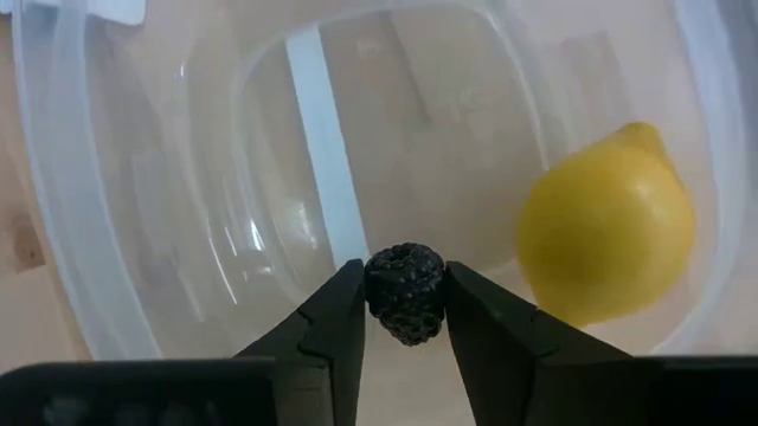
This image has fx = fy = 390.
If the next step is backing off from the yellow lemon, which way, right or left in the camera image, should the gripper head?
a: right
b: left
b: left
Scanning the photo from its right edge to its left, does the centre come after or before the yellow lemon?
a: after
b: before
a: after
